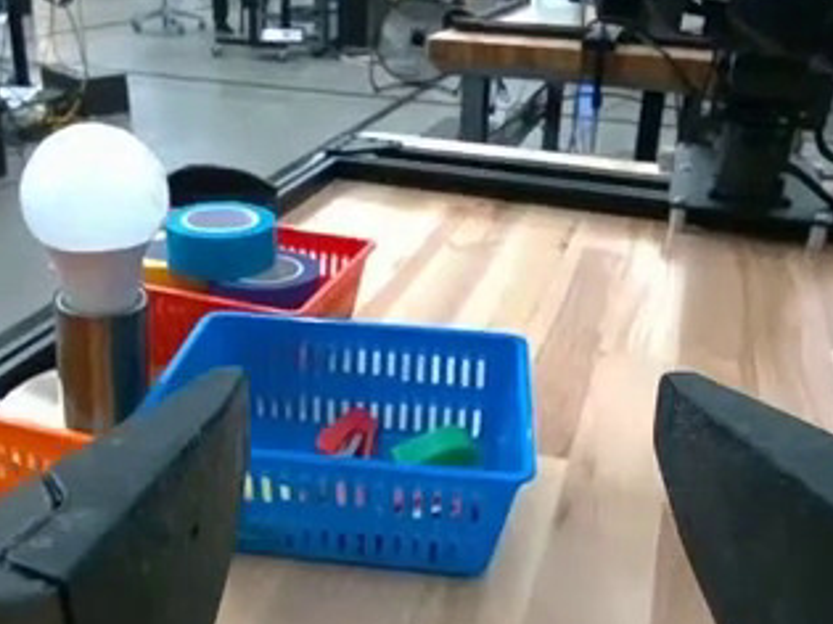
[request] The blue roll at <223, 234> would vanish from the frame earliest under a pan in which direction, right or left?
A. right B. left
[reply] A
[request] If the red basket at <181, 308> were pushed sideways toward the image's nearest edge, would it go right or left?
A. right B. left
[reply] B
